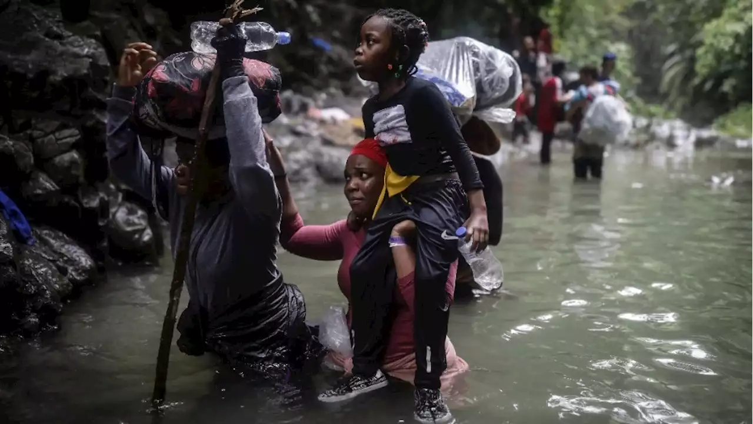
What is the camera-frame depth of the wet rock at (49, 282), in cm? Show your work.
Edges: (24, 245), (51, 318)
Actual size across the line of sight ≈ 37.6 cm
Apparent size = √((51 - 24)² + (318 - 245)²) = 78 px
Focal length ≈ 710 px
Distance = focal length × actual size / apparent size = 710 × 37.6 / 78 = 342.3 cm
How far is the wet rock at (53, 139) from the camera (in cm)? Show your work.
Edges: (30, 136), (81, 136)
Actual size across the line of sight ≈ 29.6 cm
Apparent size = 81 - 30 = 51 px
Distance = focal length × actual size / apparent size = 710 × 29.6 / 51 = 412.1 cm
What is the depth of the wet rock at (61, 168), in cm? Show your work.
Edges: (44, 167), (84, 167)
Actual size across the line of sight ≈ 23.8 cm
Apparent size = 84 - 44 = 40 px
Distance = focal length × actual size / apparent size = 710 × 23.8 / 40 = 422.4 cm
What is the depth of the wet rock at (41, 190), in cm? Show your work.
Edges: (21, 190), (60, 190)
Actual size across the line of sight ≈ 22.0 cm
Apparent size = 60 - 21 = 39 px
Distance = focal length × actual size / apparent size = 710 × 22.0 / 39 = 400.5 cm
